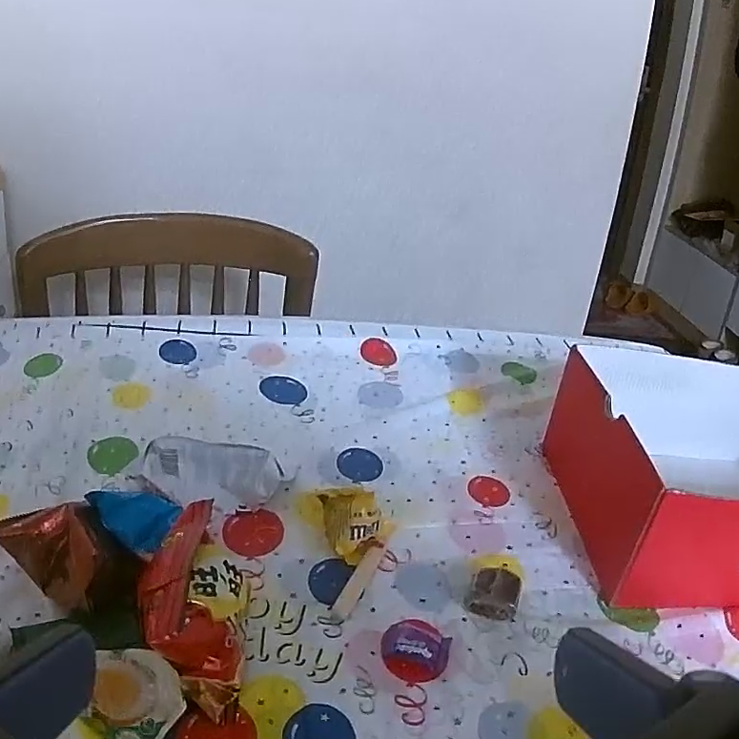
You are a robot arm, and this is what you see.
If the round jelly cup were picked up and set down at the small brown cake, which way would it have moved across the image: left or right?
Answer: right
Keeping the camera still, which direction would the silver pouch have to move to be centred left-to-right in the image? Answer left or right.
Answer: right
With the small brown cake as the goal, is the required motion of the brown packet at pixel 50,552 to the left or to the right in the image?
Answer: right
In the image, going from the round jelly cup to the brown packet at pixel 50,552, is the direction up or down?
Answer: up
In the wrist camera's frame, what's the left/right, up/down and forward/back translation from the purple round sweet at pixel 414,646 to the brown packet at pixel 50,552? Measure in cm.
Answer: 22.3 left, then 5.7 up, then 1.5 back
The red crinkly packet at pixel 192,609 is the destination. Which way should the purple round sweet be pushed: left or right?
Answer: left
